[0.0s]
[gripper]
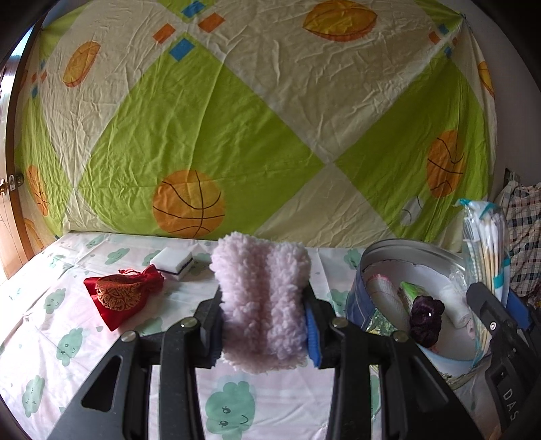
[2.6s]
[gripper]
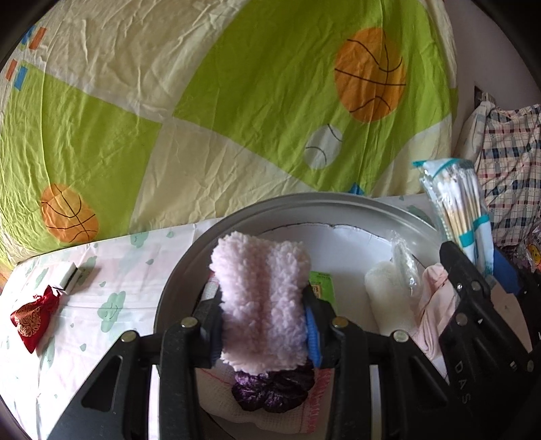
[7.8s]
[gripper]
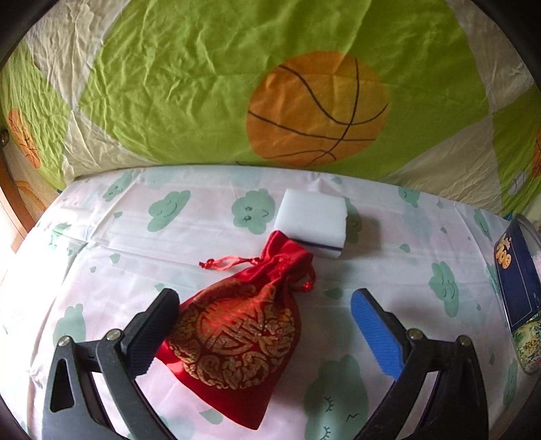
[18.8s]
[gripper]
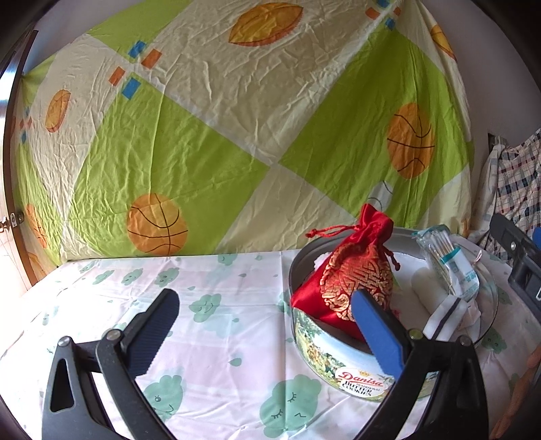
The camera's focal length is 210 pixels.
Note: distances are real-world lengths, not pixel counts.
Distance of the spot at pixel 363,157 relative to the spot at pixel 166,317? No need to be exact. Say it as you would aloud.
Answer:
forty centimetres
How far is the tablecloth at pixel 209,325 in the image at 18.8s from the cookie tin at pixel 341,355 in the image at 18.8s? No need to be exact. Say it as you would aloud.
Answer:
seventeen centimetres
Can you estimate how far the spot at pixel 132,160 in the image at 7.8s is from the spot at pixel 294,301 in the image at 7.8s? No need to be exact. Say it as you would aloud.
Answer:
twenty-eight centimetres
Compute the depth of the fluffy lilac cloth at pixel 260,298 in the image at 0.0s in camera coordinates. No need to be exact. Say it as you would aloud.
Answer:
nine centimetres
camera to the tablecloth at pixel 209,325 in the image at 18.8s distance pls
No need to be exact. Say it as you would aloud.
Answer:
twenty-four centimetres
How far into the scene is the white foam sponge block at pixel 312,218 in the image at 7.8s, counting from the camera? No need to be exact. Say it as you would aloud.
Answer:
sixteen centimetres
